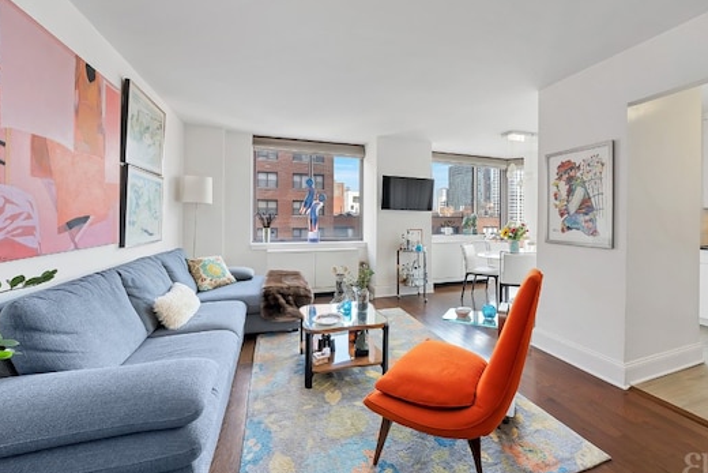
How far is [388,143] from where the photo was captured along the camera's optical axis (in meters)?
5.14

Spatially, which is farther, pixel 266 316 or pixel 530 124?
pixel 530 124

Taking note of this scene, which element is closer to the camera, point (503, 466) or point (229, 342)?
point (503, 466)

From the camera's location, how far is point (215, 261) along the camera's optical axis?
3900mm

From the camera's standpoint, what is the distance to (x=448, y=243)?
5995 mm

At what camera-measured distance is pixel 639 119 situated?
2.25m

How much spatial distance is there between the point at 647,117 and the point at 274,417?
10.6 feet

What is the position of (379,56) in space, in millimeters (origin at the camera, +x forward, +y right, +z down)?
(2451, 195, -1319)

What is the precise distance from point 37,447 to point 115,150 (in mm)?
1983

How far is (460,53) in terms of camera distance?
7.66 ft

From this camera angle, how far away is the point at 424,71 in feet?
8.79

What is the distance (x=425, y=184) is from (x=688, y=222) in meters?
3.25

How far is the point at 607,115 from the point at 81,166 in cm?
349

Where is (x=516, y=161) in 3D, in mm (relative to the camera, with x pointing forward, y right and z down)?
(6142, 3059, -1410)

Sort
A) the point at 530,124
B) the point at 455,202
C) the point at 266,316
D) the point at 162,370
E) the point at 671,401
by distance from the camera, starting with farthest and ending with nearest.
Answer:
the point at 455,202 → the point at 530,124 → the point at 266,316 → the point at 671,401 → the point at 162,370

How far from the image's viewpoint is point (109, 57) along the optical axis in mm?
2488

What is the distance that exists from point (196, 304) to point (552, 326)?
2.93 m

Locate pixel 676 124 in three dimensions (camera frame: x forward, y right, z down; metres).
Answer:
(2.38, 2.46, -0.85)

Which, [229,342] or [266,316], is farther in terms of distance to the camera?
[266,316]

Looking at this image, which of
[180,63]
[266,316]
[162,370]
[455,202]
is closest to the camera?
[162,370]

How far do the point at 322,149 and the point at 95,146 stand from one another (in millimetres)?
3261

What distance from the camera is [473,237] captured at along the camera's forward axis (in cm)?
617

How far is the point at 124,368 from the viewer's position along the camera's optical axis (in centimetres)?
149
